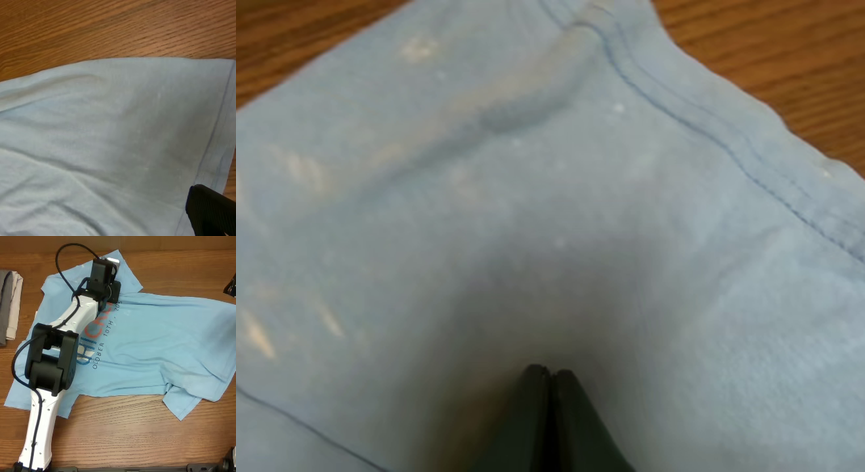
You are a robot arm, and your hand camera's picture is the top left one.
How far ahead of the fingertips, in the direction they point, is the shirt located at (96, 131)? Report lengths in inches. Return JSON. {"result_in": 6.3}
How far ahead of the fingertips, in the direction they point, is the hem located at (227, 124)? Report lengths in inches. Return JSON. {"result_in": 4.6}
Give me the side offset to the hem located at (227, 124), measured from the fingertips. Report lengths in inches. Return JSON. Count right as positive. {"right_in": 5.4}
